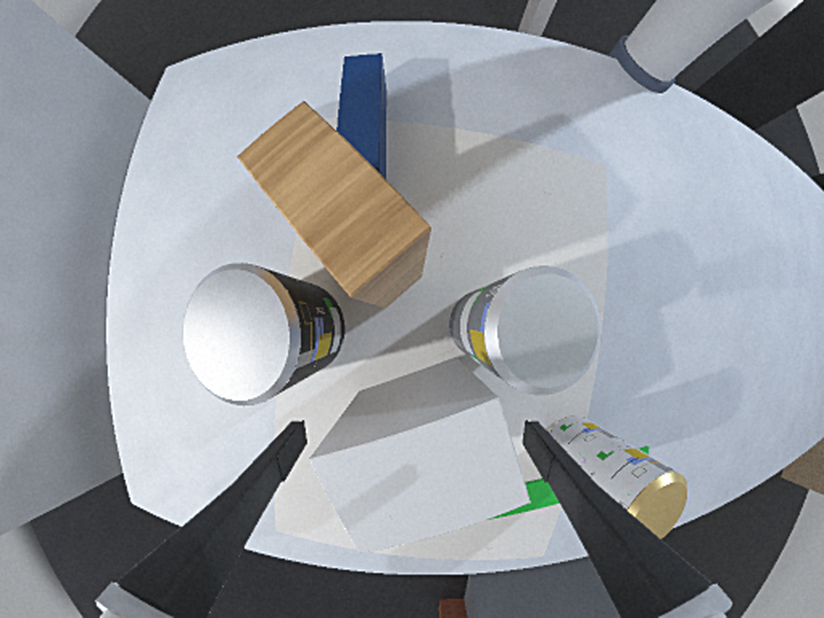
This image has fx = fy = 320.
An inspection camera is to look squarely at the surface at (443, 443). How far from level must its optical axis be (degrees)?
90
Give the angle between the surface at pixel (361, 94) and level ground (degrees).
0
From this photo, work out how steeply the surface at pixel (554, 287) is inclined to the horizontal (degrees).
0
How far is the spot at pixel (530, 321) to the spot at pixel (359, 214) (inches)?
2.9
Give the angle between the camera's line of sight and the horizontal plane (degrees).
89
